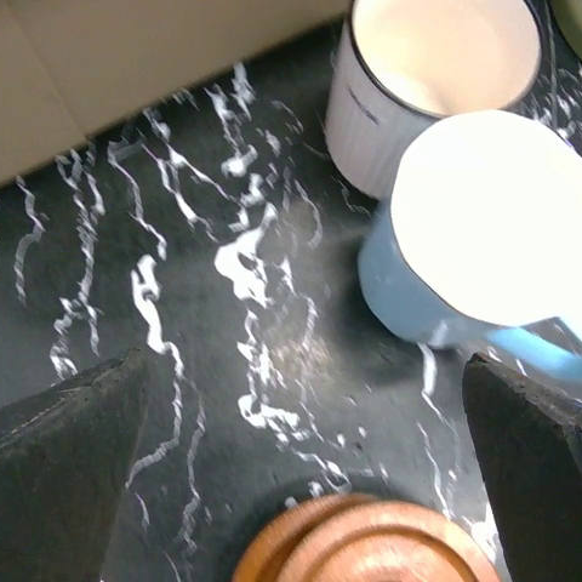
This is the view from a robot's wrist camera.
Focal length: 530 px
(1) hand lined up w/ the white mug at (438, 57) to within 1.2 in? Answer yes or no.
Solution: no
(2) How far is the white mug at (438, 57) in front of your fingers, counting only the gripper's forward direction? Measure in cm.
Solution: 15.1
